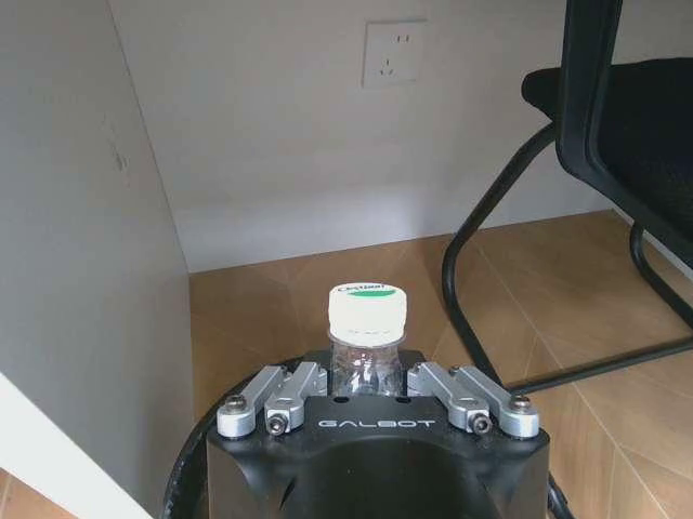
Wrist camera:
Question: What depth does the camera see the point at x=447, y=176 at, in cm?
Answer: Maybe 86.0 centimeters.

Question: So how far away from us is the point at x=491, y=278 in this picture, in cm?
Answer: I'd say 88.9 centimeters.

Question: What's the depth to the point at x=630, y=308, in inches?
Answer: That's 33.4 inches.

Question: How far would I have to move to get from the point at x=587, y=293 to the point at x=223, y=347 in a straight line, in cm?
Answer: My estimate is 73.2 centimeters.

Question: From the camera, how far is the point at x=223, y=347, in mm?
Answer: Approximately 747 millimeters.

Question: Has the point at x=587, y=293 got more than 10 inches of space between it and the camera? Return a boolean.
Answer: true

